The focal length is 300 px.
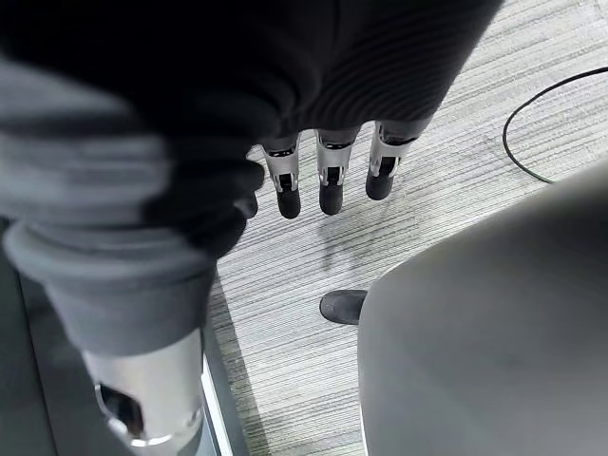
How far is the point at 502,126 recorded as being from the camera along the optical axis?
575 millimetres

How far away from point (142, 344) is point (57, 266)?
0.026m

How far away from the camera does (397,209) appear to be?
593 mm

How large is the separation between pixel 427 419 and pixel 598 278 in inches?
3.79

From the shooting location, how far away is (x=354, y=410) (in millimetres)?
594

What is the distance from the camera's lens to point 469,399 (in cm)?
13.4

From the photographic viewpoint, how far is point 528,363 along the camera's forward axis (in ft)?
0.389

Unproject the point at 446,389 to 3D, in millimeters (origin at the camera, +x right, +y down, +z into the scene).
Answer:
(75, 69, 145)

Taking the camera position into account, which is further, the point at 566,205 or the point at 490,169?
the point at 490,169

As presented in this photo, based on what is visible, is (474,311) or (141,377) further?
(474,311)

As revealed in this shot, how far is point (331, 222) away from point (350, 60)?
533mm

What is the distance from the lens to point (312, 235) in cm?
61.0

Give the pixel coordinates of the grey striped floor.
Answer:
(446, 142)

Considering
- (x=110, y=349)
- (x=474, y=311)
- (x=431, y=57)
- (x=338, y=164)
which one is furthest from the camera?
(x=338, y=164)

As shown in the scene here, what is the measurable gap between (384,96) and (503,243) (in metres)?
0.067

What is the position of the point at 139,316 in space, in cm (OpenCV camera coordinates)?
(-3.2, 1.5, 6.3)

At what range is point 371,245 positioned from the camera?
23.51 inches

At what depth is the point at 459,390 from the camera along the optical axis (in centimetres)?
13.9
